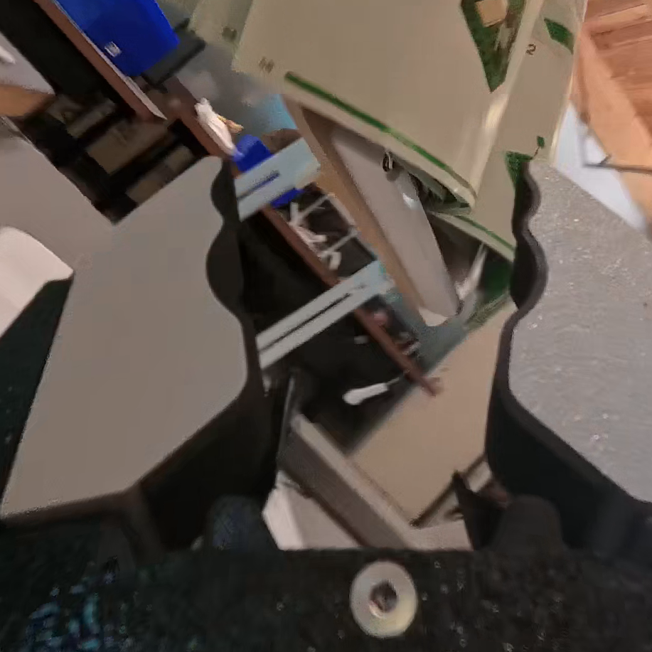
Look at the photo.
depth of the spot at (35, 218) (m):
0.378
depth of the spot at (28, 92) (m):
0.400
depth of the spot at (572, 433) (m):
0.070
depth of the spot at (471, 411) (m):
4.670
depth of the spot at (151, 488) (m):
0.069
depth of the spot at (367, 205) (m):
0.258
